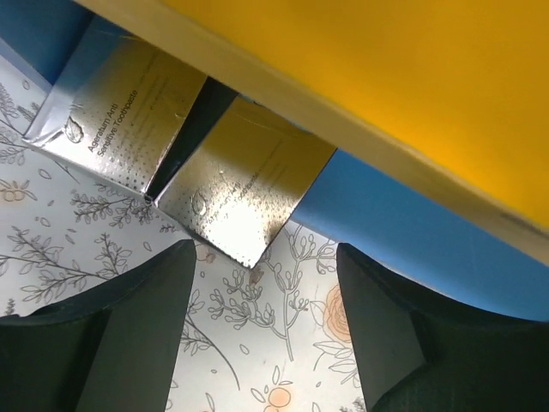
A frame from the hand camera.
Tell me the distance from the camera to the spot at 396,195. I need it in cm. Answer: 19.6
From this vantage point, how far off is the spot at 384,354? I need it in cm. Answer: 8.9
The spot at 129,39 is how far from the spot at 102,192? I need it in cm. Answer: 7.9
